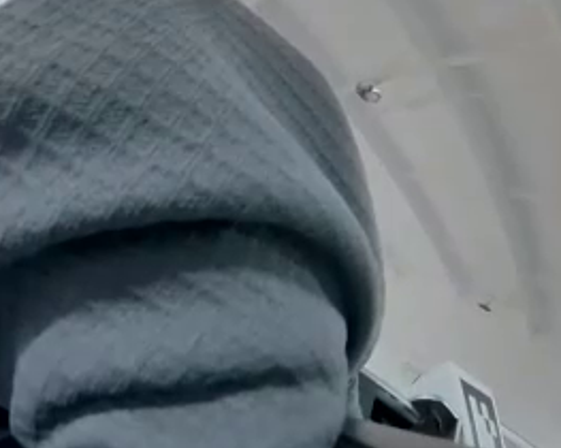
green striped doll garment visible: nope
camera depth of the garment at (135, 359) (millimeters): 62
